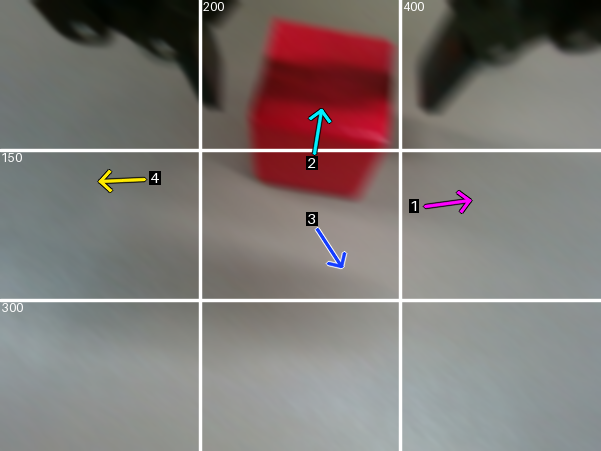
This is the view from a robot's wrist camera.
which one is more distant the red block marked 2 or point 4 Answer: point 4
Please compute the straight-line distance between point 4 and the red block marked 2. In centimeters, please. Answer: 10.6 cm
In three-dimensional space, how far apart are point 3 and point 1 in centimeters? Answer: 7.2 cm
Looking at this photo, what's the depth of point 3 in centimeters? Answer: 15.9 cm
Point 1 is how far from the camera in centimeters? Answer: 17.5 cm
